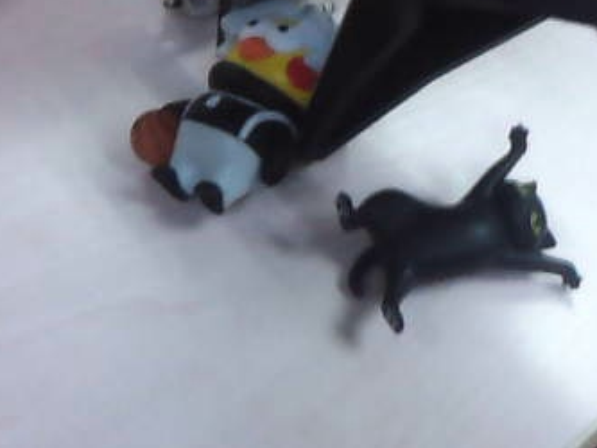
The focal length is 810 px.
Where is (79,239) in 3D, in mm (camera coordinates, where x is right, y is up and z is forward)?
(-54, -4, 214)

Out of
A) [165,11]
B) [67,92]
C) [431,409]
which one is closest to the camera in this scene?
[431,409]

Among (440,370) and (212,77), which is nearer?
(440,370)

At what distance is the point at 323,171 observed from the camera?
0.226 meters

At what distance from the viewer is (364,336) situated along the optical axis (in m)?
0.194

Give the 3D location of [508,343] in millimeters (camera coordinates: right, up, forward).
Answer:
(50, -29, 191)

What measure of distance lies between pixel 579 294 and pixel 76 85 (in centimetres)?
15.6

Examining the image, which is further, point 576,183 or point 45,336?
point 576,183

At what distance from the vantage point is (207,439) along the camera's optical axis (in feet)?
0.589

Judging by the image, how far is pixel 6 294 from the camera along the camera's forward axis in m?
0.205

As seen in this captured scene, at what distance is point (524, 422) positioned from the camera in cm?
17.8

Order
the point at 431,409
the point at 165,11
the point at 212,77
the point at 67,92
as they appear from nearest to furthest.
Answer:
the point at 431,409, the point at 212,77, the point at 67,92, the point at 165,11

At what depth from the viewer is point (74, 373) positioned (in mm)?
191

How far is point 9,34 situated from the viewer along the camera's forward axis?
0.263m

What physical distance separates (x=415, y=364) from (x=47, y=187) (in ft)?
0.355

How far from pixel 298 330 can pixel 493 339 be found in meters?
0.047

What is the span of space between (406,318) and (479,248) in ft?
0.081

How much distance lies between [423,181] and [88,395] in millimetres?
100

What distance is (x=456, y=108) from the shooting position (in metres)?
0.240

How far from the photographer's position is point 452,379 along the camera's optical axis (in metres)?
0.186

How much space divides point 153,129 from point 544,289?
0.108 m

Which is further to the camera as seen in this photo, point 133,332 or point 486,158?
point 486,158

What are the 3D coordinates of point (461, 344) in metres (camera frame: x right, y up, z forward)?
(0.039, -0.029, 0.191)
